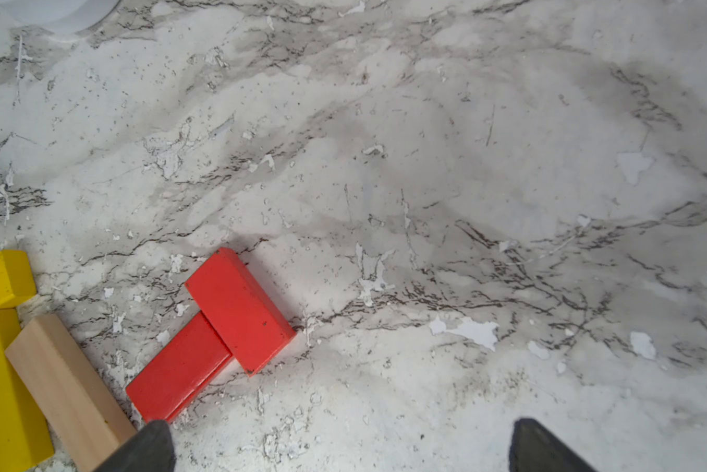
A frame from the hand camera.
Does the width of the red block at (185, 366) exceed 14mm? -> Yep
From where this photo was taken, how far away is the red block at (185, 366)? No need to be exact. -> 191mm
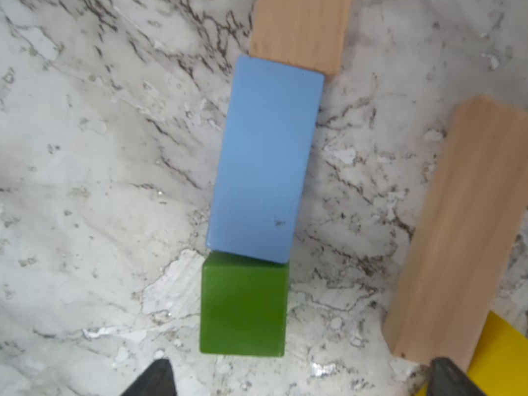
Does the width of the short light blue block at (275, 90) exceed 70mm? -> Nope
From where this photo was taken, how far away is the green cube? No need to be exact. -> 113mm
